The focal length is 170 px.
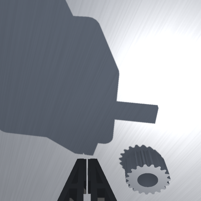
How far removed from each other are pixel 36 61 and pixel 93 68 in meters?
0.033

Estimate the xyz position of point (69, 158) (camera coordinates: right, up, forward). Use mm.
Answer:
(-23, -43, 125)

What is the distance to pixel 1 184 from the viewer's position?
14.5 cm

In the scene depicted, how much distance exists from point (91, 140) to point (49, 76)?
0.051 meters

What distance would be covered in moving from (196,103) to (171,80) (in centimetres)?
2.1

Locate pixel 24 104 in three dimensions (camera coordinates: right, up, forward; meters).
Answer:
(-0.050, -0.003, 0.107)

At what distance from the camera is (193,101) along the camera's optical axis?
0.326 feet

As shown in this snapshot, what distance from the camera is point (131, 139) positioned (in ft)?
0.373

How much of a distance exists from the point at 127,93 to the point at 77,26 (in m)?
0.045

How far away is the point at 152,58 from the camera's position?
9.0cm

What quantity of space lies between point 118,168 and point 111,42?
0.089m

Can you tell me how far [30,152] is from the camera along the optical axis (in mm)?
125

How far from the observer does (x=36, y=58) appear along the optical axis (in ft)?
0.306

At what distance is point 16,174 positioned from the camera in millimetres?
138

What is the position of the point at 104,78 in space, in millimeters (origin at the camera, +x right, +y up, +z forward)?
(2, 12, 96)

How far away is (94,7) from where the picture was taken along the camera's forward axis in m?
0.081

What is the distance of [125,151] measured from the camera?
11.9 cm
